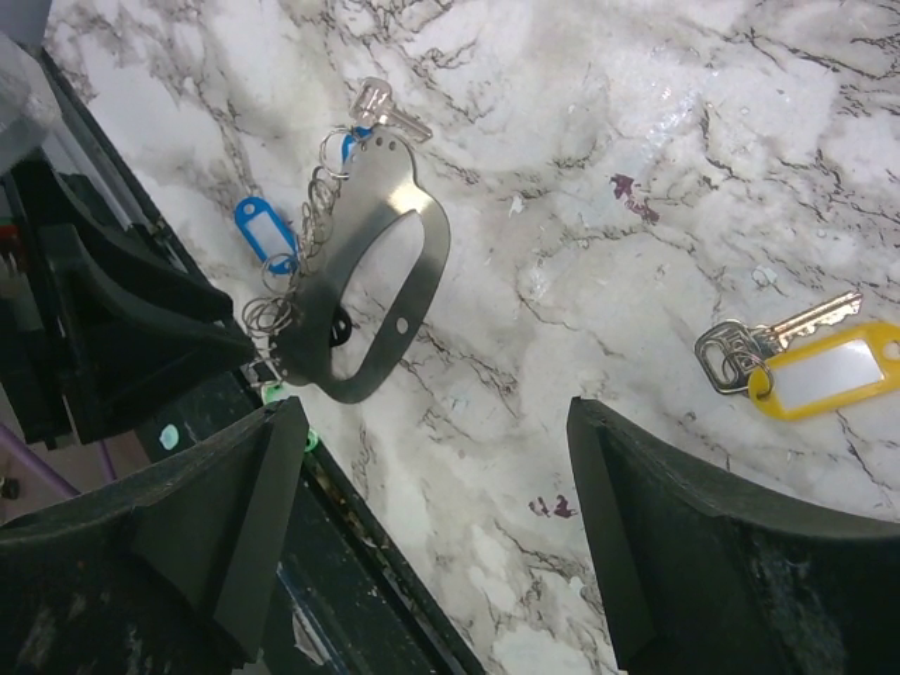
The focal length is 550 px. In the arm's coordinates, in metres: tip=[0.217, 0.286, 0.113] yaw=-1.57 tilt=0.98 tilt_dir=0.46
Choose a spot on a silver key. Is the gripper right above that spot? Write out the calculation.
Silver key: at (383, 108)
Spot straight below the gripper: (572, 381)
Offset right in the picture ≈ -0.097 m
Offset up in the picture ≈ 0.134 m
Picture right, in the arm's axes = (cos(yaw), sin(yaw)) = (cos(-1.57), sin(-1.57)) = (0.001, -1.000)
Picture up, in the arm's axes = (-sin(yaw), cos(yaw)) = (1.000, 0.001)
Move = offset right × picture right + offset up × picture up = -0.097 × (0.001, -1.000) + 0.134 × (1.000, 0.001) = (0.134, 0.097) m
Target = tip + move = (0.217, 0.286) + (0.134, 0.097) = (0.351, 0.383) m
Length of the move = √(0.134² + 0.097²) = 0.165 m
Lined up (within 0.02 m)? 0.165 ≥ 0.02, so no
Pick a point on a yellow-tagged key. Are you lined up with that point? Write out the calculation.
Yellow-tagged key: at (821, 369)
Spot straight below the gripper: (572, 381)
Offset right in the picture ≈ 0.088 m
Offset up in the picture ≈ 0.008 m
Picture right, in the arm's axes = (cos(yaw), sin(yaw)) = (cos(-1.57), sin(-1.57)) = (0.001, -1.000)
Picture up, in the arm's axes = (-sin(yaw), cos(yaw)) = (1.000, 0.001)
Move = offset right × picture right + offset up × picture up = 0.088 × (0.001, -1.000) + 0.008 × (1.000, 0.001) = (0.008, -0.088) m
Target = tip + move = (0.217, 0.286) + (0.008, -0.088) = (0.225, 0.198) m
Length of the move = √(0.008² + (-0.088)²) = 0.088 m
Lined up (within 0.02 m)? 0.088 ≥ 0.02, so no
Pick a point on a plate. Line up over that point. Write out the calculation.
Plate: at (369, 281)
Spot straight below the gripper: (572, 381)
Offset right in the picture ≈ -0.111 m
Offset up in the picture ≈ 0.048 m
Picture right, in the arm's axes = (cos(yaw), sin(yaw)) = (cos(-1.57), sin(-1.57)) = (0.001, -1.000)
Picture up, in the arm's axes = (-sin(yaw), cos(yaw)) = (1.000, 0.001)
Move = offset right × picture right + offset up × picture up = -0.111 × (0.001, -1.000) + 0.048 × (1.000, 0.001) = (0.048, 0.111) m
Target = tip + move = (0.217, 0.286) + (0.048, 0.111) = (0.265, 0.397) m
Length of the move = √(0.048² + 0.111²) = 0.121 m
Lined up already (within 0.02 m)? 0.121 ≥ 0.02, so no
